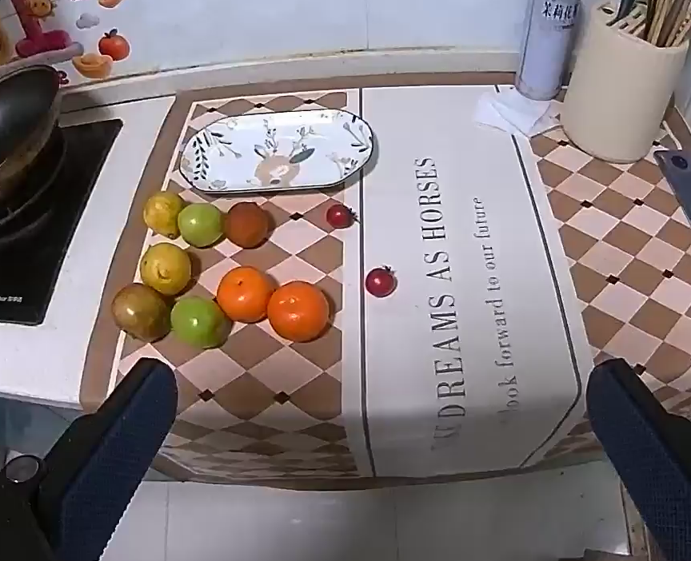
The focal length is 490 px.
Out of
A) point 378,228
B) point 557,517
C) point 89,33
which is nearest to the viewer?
point 378,228

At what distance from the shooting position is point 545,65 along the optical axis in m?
0.673

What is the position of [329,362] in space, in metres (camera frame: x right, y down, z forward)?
(-0.017, 0.088, 0.527)

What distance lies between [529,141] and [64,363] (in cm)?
71.5

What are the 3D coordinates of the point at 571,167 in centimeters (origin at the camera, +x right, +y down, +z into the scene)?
(32.4, -15.8, 64.5)

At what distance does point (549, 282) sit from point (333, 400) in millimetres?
285

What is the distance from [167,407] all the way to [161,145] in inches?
28.69

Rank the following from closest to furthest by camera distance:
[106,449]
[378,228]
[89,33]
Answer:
[106,449] → [378,228] → [89,33]

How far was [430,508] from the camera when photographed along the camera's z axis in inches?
44.78

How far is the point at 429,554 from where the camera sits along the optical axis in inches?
42.15

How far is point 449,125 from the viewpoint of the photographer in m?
0.709

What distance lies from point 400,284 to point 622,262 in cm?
28.6

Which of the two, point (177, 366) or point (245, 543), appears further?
point (245, 543)

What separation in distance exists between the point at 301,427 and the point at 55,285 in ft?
1.307

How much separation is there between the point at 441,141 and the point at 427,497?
88.4 cm

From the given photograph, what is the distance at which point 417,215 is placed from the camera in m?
0.623

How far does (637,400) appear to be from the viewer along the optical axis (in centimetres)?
8.5

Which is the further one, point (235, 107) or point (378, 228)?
point (235, 107)

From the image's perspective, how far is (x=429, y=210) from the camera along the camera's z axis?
2.051 feet

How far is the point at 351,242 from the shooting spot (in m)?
0.609

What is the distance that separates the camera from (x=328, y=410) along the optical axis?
49.9cm

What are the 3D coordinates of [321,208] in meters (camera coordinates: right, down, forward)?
(-0.032, -0.094, 0.645)

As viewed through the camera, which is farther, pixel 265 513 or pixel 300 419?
pixel 265 513
